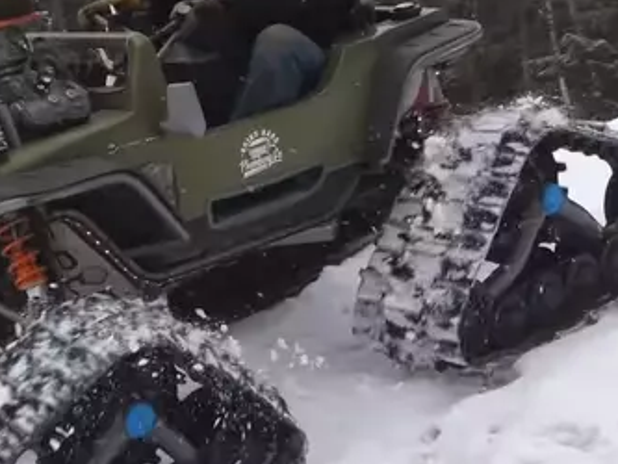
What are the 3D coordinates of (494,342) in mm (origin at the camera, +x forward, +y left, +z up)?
(4963, -631, -384)

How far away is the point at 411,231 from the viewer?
16.0 ft

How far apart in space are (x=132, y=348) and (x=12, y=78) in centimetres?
107

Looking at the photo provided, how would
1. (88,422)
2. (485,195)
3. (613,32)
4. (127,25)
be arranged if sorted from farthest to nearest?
(613,32) → (127,25) → (485,195) → (88,422)

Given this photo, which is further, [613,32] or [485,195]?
[613,32]

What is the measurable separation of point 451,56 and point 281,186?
86 centimetres

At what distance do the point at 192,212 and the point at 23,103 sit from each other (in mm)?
714

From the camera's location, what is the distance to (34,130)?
4.35 m

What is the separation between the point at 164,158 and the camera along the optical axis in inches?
181

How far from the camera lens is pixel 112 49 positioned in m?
4.95

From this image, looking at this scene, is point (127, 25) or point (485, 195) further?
point (127, 25)

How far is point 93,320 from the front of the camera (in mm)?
3924

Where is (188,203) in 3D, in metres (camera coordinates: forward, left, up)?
(4.69, 0.40, 0.10)

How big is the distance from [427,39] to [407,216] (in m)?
0.80

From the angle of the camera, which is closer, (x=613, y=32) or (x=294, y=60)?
(x=294, y=60)

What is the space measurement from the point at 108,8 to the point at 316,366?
1795 millimetres

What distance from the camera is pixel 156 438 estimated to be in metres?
4.09

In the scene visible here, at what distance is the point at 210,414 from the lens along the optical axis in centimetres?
432

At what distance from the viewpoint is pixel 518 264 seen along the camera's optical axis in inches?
200

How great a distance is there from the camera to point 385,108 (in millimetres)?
5214

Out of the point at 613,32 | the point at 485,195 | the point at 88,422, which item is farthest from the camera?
the point at 613,32

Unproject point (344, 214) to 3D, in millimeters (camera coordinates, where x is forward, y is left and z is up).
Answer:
(5466, -130, 67)

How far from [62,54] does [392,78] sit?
47.4 inches
